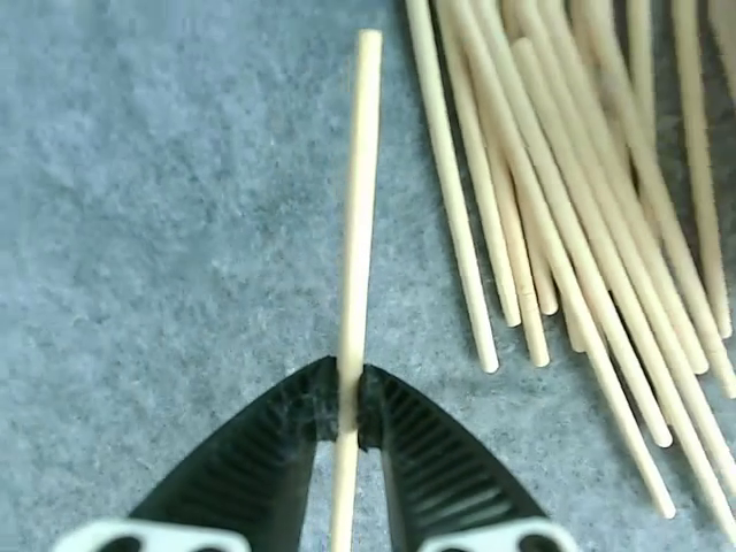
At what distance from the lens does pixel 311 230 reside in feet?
0.529

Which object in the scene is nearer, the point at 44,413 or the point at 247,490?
the point at 247,490

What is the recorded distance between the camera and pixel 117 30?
0.477 feet

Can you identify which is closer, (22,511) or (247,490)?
(247,490)

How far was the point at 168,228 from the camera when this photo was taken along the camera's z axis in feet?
0.520

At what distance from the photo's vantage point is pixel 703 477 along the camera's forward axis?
183mm

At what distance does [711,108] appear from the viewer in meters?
0.163

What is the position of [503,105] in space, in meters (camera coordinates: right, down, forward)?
(0.036, -0.051, 0.153)

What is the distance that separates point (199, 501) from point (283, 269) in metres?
0.090

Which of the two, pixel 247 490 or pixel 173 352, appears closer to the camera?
pixel 247 490

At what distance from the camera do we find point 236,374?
169mm

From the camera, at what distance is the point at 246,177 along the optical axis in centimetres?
15.7

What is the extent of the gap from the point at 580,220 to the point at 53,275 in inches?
6.41

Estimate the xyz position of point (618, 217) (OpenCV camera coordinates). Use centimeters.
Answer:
(7.3, -1.8, 16.0)

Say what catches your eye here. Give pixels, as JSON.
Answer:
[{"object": "single chopstick", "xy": [360, 207]}]

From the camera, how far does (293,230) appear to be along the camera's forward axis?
16.1 cm

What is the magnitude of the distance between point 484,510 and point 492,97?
0.115 metres
